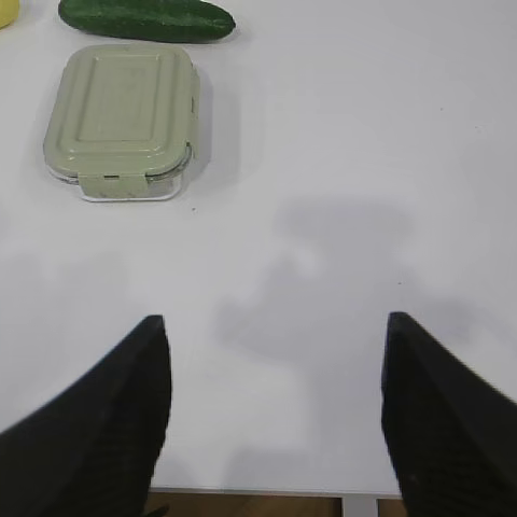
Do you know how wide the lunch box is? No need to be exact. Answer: 11 centimeters
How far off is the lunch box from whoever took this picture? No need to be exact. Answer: 39 centimeters
